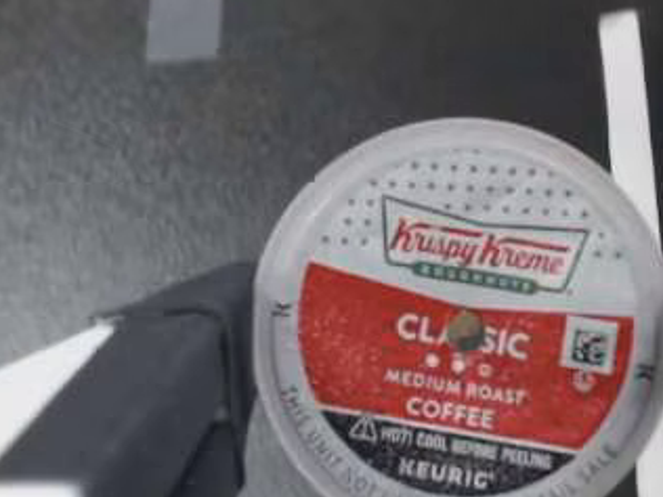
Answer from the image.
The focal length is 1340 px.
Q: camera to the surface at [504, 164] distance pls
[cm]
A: ~12.1 cm.
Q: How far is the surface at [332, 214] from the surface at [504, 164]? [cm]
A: ~1.6 cm.
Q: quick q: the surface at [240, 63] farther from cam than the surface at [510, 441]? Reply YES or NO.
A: YES.
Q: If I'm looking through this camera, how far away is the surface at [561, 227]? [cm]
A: ~11.9 cm.
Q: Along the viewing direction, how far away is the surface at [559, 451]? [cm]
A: ~11.7 cm.
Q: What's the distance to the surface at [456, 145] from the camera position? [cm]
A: ~12.3 cm.
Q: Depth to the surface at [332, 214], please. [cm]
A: ~12.4 cm.
